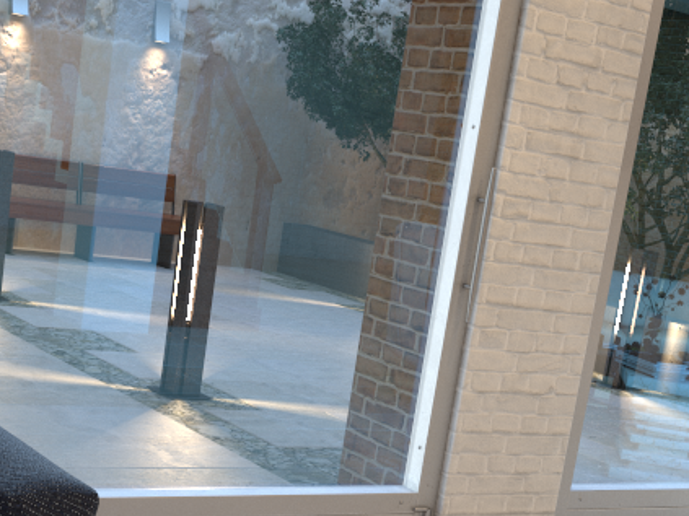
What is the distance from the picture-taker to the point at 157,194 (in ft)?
13.7

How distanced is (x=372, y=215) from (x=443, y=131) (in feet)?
1.22

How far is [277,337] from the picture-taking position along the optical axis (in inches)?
175

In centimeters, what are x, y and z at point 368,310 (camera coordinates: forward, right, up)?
(463, 8, -17)

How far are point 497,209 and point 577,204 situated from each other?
13.7 inches

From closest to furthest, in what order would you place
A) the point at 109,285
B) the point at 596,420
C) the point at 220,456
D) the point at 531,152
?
the point at 109,285 → the point at 220,456 → the point at 531,152 → the point at 596,420

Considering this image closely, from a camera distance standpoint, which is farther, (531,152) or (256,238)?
(531,152)

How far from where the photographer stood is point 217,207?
14.0 ft

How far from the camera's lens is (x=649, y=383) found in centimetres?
540

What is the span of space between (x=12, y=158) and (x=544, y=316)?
6.35ft

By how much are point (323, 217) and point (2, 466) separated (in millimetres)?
1923

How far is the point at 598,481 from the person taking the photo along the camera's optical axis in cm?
534

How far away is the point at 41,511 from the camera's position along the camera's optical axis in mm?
2608

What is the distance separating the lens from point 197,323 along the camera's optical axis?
4.29 m

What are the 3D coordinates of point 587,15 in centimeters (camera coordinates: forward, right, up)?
(481, 80, 78)

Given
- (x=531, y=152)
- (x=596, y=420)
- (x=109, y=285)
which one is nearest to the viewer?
(x=109, y=285)

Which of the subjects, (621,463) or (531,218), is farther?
(621,463)

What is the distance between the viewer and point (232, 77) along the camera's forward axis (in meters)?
4.24

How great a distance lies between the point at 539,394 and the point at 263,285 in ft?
3.82

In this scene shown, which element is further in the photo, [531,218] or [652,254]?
[652,254]

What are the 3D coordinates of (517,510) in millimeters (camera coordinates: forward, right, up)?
(4999, 618, -899)

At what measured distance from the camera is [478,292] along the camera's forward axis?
4.75 metres

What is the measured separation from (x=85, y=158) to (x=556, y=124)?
163 centimetres
